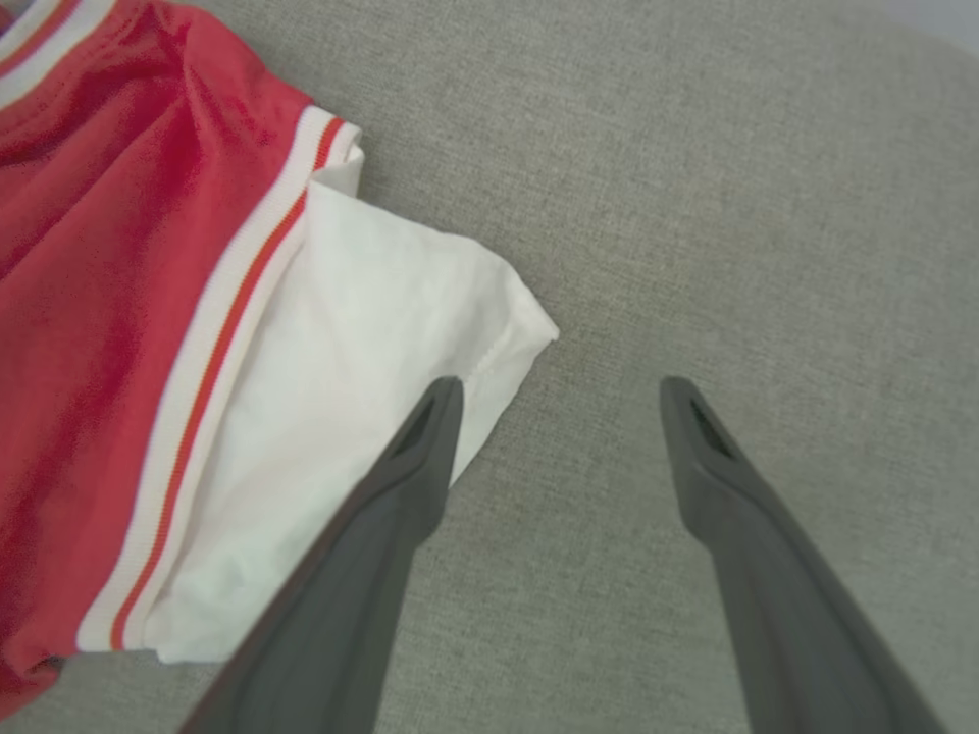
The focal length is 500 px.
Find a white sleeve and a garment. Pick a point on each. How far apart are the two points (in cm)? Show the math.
White sleeve: at (402, 307), depth ≈ 13.6 cm
Garment: at (116, 154), depth ≈ 14.2 cm
Gap in the image plane ≈ 10.0 cm
Depth gap = 14.2 − 13.6 = 0.6 cm
Total distance = √(gap in the image plane² + depth gap²) = √(10.0² + 0.6²) = 10.0 cm
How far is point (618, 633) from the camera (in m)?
0.16
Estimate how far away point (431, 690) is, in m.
0.15
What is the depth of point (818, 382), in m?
0.18
